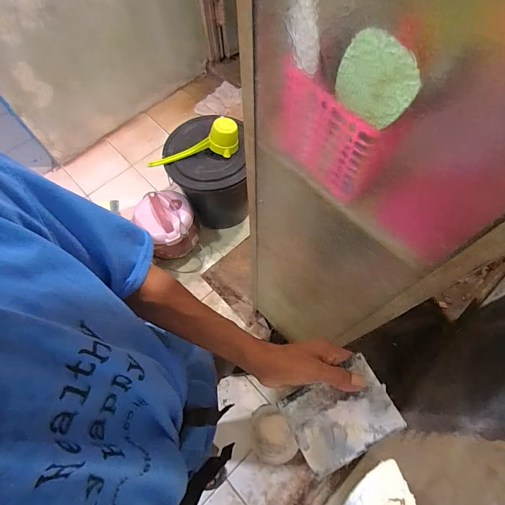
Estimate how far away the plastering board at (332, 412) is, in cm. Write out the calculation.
Opposite edges: (296, 442), (385, 387)
Actual size ≈ 12.2 cm
Size in pixels = sqrt((385 - 296)^2 + (442 - 387)^2) = 105 px
Focal length ≈ 320 px
Depth = focal length * actual size / size in pixels = 320 * 12.2 / 105 = 37.2 cm
